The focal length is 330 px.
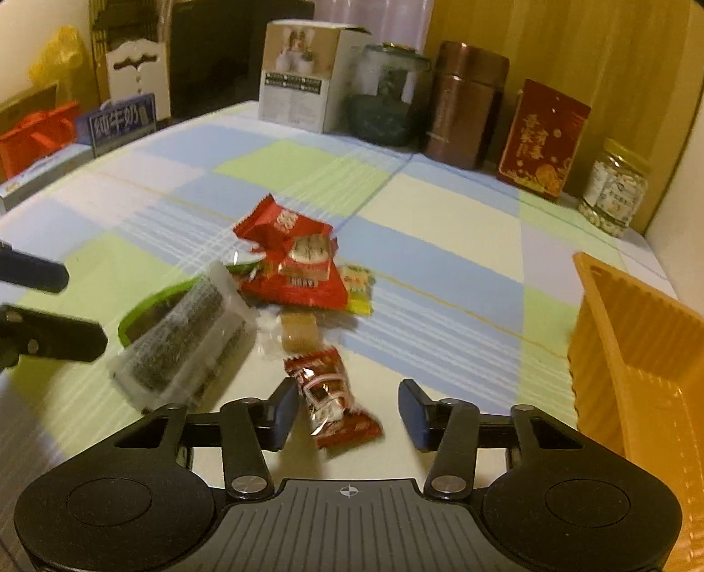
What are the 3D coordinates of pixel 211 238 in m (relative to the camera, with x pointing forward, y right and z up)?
(0.262, -0.115, 0.040)

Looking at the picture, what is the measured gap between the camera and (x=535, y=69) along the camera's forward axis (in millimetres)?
417

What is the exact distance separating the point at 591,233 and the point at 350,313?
0.409 meters

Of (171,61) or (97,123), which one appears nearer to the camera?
(97,123)

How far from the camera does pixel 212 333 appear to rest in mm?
162

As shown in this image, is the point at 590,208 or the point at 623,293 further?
the point at 590,208

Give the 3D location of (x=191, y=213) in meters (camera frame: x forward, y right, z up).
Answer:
(0.287, -0.148, 0.069)

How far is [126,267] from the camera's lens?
0.727ft

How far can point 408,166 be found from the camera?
1.471ft

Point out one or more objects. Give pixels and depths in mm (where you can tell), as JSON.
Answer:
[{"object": "orange tray", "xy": [641, 368]}, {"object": "worktop", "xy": [440, 245], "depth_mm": 302}, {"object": "small red-brown wrapped candy", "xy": [334, 397], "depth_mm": 151}]

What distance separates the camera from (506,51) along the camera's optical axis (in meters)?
0.420

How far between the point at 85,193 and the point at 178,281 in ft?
0.752

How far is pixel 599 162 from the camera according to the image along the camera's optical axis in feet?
1.329

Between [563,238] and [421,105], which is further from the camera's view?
[421,105]

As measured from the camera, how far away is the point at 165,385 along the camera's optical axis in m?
0.134

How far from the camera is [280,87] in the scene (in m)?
0.482

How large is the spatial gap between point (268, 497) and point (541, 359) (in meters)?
0.216

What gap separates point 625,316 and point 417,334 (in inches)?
6.60
